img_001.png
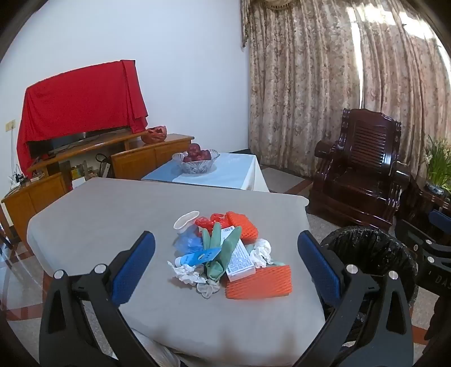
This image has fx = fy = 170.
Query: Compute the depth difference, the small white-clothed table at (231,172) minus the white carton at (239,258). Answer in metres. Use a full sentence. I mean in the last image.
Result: The distance from the camera to the small white-clothed table at (231,172) exceeds that to the white carton at (239,258) by 0.62 metres.
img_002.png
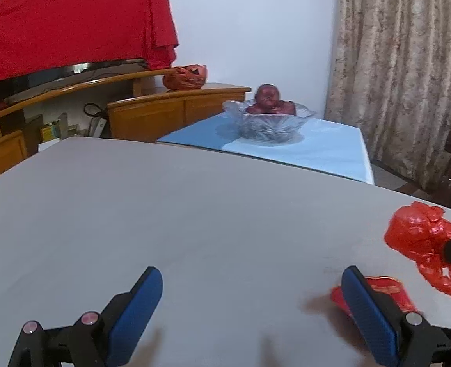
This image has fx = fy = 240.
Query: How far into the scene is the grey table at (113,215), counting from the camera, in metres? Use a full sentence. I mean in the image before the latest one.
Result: The camera sees the grey table at (113,215) at a depth of 0.56 metres.
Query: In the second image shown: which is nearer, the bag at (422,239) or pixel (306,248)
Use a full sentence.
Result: Between the bag at (422,239) and pixel (306,248), the one closer to the camera is the bag at (422,239).
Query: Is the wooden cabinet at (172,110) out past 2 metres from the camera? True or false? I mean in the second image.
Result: false
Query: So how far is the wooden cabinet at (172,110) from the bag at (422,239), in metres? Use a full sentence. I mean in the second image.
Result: From the wooden cabinet at (172,110) to the bag at (422,239) it is 1.25 metres.
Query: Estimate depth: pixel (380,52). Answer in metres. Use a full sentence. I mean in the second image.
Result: The estimated depth of pixel (380,52) from the camera is 1.61 metres.
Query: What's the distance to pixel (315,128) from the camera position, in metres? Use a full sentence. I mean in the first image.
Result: Relative to the camera, pixel (315,128) sits at a depth of 1.90 metres.
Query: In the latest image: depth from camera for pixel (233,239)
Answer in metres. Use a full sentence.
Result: The photo places pixel (233,239) at a depth of 0.30 metres.
